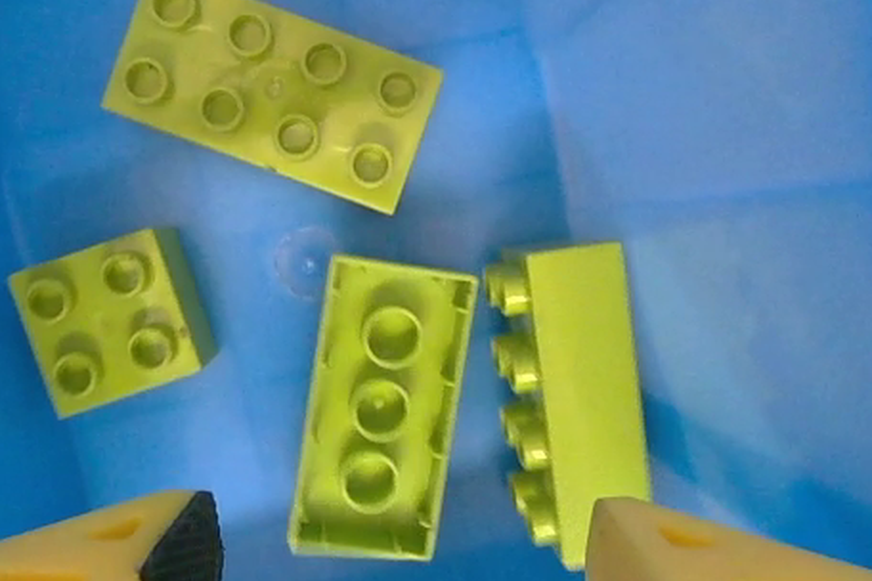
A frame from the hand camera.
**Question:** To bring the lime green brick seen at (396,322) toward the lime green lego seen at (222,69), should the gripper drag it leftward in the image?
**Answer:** yes

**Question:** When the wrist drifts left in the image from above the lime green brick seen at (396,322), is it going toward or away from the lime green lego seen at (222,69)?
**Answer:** toward

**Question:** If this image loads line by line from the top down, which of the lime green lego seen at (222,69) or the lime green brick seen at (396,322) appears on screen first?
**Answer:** the lime green lego

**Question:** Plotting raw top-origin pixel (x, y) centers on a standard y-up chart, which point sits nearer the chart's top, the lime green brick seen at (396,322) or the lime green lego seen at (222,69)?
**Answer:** the lime green brick

